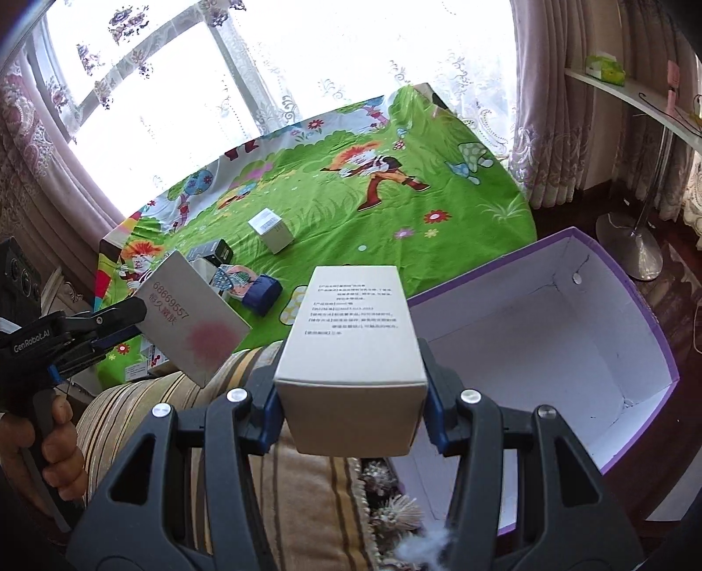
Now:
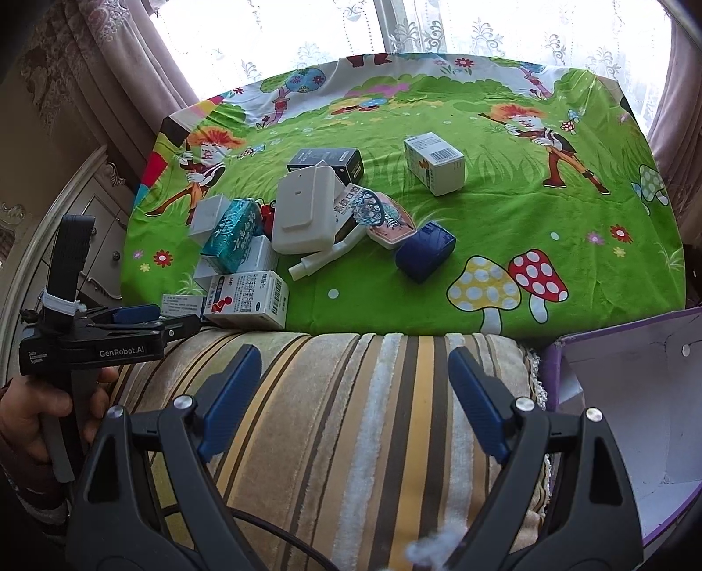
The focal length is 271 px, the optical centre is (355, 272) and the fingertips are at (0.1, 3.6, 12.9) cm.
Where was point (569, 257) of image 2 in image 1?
[375, 258]
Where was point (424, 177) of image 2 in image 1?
[266, 243]
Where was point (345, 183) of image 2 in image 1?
[217, 266]
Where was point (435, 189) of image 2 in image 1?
[271, 249]
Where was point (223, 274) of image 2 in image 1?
[154, 343]
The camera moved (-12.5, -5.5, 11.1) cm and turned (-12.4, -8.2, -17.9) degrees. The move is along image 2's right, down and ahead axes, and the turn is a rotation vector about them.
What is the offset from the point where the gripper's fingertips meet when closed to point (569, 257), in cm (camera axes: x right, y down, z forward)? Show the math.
Match in image 1: (375, 258)
Lens distortion: too large to triangulate
Depth by eye ≈ 20.2 cm
Right of the camera ≈ 20.9 cm
Down from the camera ≈ -1.5 cm
Offset = (right, down, depth) - fingertips = (20.9, -1.5, 20.2) - (0.1, 3.6, 12.9) = (20.8, -5.1, 7.3) cm
Would closing now pinch that exact spot? no
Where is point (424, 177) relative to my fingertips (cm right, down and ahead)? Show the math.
Match in image 1: (266, 243)
Lens distortion: too large to triangulate
Depth by eye ≈ 27.8 cm
Right of the camera ≈ 7.6 cm
Down from the camera ≈ -10.5 cm
Offset = (right, down, depth) - fingertips = (7.6, -10.5, 27.8) - (0.1, 3.6, 12.9) = (7.5, -14.1, 14.9) cm
Would closing now pinch that exact spot? no
